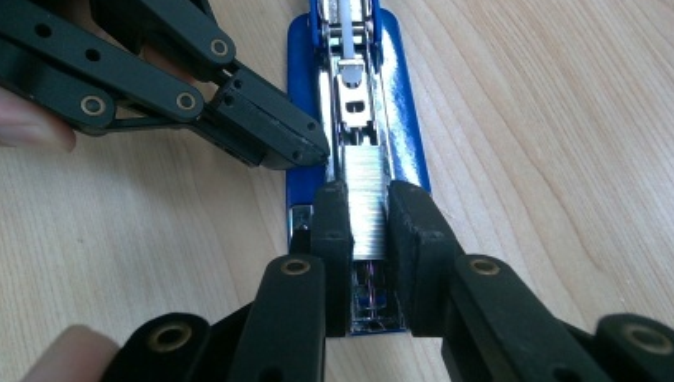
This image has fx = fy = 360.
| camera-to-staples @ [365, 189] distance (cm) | 10 |
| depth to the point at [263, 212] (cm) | 15 |
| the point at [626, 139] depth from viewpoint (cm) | 15 |
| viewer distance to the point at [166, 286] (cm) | 14 |
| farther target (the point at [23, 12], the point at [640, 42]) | point at [640, 42] |
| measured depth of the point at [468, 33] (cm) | 16 |
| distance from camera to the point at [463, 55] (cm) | 16 |
